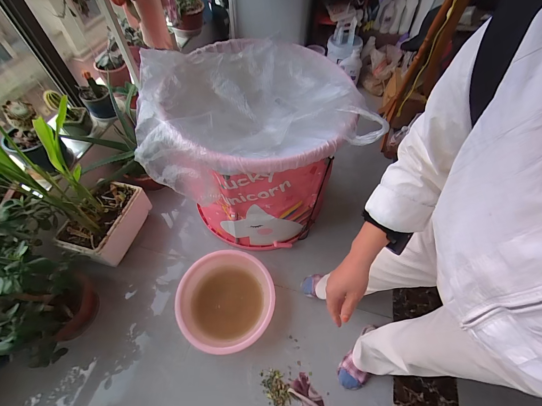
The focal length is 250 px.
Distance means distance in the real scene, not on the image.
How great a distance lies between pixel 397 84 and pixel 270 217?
109.8cm

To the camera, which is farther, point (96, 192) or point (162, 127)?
point (96, 192)

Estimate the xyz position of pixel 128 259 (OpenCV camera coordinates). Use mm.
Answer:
(-635, 254, 1135)

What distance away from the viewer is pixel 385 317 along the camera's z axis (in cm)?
106.4

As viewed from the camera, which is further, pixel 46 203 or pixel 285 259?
pixel 285 259

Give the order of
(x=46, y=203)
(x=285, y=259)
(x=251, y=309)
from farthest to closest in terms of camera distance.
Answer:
(x=285, y=259), (x=251, y=309), (x=46, y=203)

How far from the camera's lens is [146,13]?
1.040 metres

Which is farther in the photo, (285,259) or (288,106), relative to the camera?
(285,259)

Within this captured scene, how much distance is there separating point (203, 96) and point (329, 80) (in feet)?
1.472

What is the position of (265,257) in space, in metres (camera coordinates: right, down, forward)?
(-0.025, 0.257, 1.193)

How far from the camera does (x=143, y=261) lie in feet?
4.010

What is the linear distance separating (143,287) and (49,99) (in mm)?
932

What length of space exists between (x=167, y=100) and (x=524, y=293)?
893mm

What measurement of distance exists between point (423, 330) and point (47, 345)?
3.398ft

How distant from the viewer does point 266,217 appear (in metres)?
0.976

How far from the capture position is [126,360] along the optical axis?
3.955ft

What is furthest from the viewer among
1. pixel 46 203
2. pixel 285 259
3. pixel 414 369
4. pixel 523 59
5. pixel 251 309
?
pixel 285 259

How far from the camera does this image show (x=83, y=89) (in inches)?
43.54

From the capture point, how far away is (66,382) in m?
1.251

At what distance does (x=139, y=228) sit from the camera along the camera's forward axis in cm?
119.6

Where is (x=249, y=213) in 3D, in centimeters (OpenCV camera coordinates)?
(-8.3, 4.2, 96.9)

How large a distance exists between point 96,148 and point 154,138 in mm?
638

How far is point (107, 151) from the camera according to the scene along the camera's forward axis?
117.7 cm
